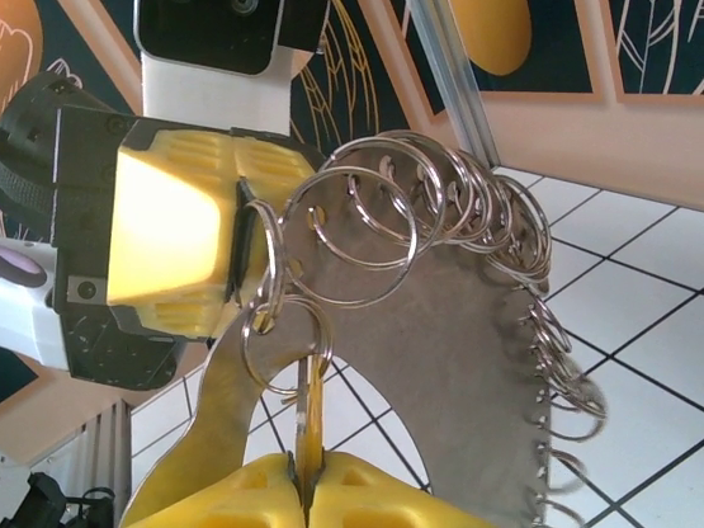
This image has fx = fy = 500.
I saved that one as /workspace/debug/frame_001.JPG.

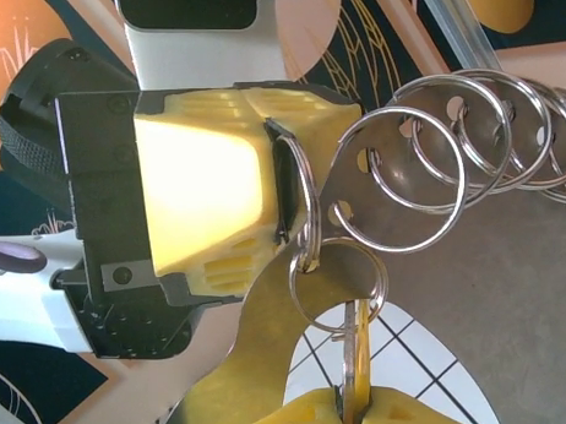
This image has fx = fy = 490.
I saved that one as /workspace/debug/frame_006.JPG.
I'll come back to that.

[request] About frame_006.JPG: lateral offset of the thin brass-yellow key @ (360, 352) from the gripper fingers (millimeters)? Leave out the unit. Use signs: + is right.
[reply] +1
